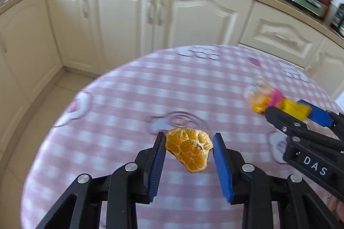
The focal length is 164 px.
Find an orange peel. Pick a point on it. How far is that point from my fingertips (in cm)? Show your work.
Where the fingertips would meet: pixel (188, 139), depth ≈ 13.1 cm
Orange peel: pixel (190, 150), depth ≈ 11.5 cm
Ahead = object depth − fingertip depth = 11.5 − 13.1 = -1.6 cm
Right of the fingertips ≈ 0.1 cm
Down from the fingertips ≈ 0.5 cm
Total distance = √(ahead² + right² + down²) = √((-1.6)² + 0.1² + 0.5²) = 1.7 cm
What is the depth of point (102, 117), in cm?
15.8
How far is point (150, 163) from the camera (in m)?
0.08
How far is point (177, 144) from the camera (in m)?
0.12
